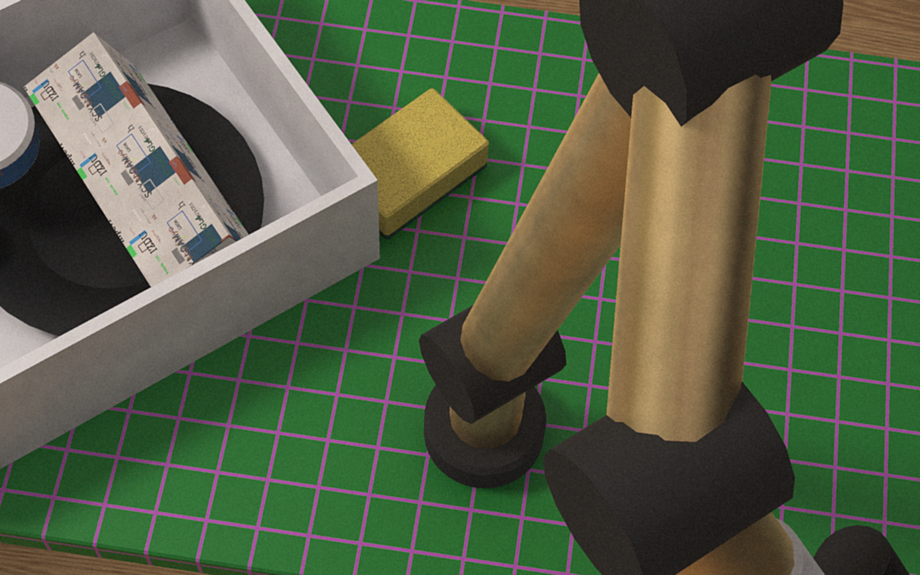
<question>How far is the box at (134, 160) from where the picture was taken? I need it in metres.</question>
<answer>1.23</answer>
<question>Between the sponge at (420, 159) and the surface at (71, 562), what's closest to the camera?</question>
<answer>sponge at (420, 159)</answer>
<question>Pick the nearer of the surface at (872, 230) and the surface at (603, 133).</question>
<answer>surface at (603, 133)</answer>
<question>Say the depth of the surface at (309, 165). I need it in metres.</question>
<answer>1.32</answer>
